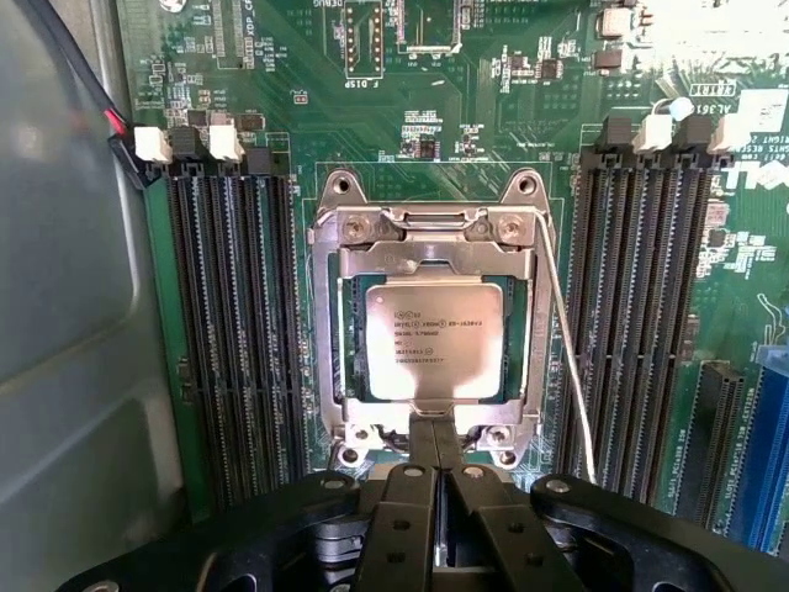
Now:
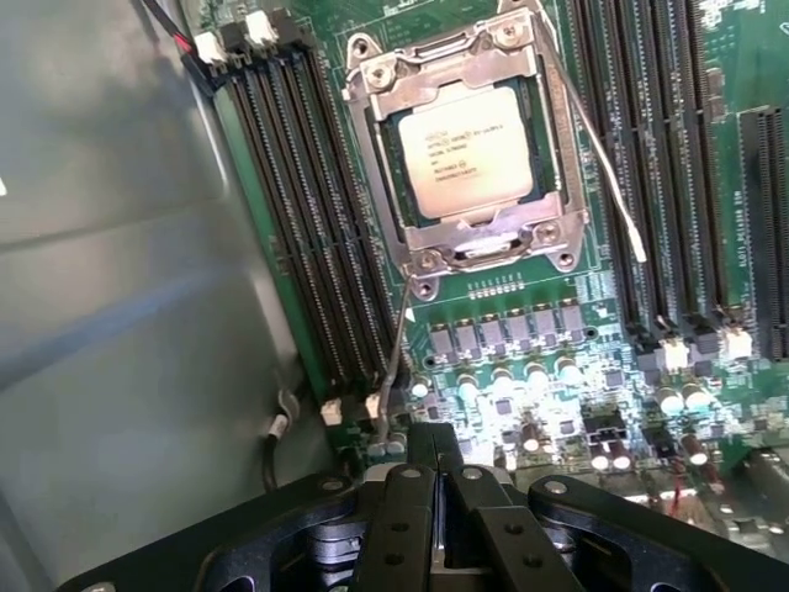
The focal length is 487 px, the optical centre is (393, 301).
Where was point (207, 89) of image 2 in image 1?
[137, 181]
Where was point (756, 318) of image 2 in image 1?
hidden
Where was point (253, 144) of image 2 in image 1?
[182, 256]
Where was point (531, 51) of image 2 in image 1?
[530, 254]
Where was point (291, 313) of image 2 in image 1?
[187, 445]
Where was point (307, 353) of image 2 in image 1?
[195, 486]
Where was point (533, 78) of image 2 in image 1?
[524, 281]
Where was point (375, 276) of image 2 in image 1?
[297, 431]
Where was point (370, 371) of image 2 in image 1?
hidden
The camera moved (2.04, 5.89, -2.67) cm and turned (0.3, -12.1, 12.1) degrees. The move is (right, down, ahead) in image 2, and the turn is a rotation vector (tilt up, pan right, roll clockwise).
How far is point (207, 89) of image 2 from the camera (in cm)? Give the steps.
Match in image 1: (137, 181)
Lens distortion: small
With the camera's turn undone = (137, 181) rotated by (-0.3, 12.1, -12.1) degrees = (239, 235)
Disparity in y = 235 − 89 = 146 px
Pixels from centre = 235 − 301 = -66 px
Depth = (focal length × move down − pixels from centre × move ahead) / disparity = (487 × 5.89 − (-66) × (-2.67)) / 146 = (2868.43 − 176.22) / 146 = 2692.21 / 146 = 18.4 cm
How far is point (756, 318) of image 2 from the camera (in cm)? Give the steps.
Match in image 1: hidden, so can't triangulate
Depth by eye ≈ 17.9 cm
